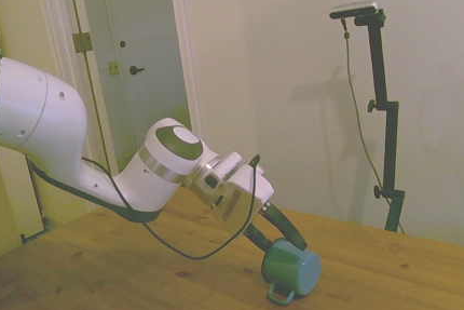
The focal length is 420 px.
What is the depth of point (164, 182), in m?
0.703
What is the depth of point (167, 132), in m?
0.707
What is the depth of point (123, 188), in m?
0.713
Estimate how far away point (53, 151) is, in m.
0.557
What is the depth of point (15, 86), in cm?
50.1
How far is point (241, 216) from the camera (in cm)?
77.8
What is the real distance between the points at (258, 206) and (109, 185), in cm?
25.0
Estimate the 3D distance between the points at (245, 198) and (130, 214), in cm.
19.7
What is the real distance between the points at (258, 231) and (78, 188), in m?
0.352
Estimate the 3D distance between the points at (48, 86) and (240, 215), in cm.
41.0
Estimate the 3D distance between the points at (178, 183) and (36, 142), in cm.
25.8
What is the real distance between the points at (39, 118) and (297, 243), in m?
0.455
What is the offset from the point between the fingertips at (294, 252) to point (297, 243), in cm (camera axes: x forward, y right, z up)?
-4.2, -0.2, 2.6
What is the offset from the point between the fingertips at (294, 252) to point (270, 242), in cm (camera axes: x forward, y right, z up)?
4.3, -3.7, 0.6
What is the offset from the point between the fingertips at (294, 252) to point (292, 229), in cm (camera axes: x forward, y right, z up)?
-3.4, -0.8, 4.8
